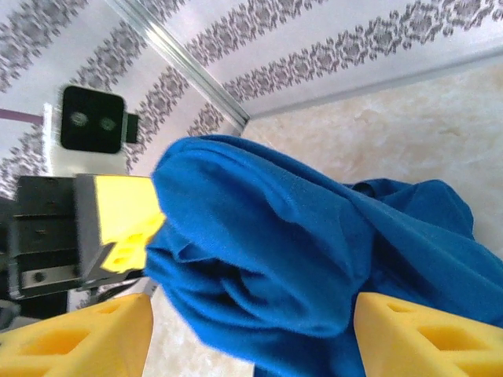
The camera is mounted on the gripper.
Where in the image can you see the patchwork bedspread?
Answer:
This photo doesn't show any patchwork bedspread.
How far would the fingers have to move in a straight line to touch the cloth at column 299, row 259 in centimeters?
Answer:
4.0 cm
